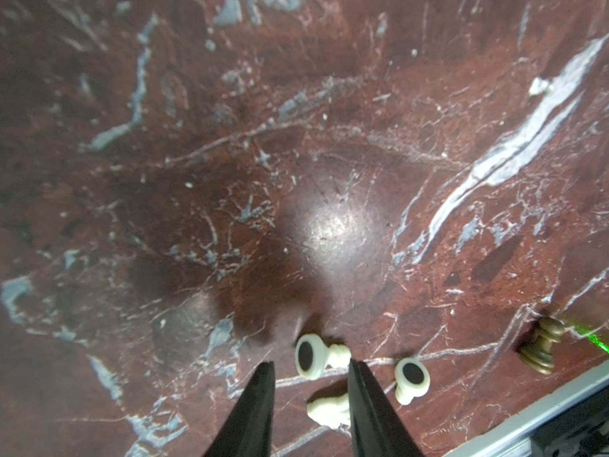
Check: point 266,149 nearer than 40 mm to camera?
No
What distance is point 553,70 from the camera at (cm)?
9.3
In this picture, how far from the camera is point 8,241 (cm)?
7.7
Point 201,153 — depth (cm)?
7.9
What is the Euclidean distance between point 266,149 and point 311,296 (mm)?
57
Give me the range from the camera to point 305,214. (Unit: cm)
9.2
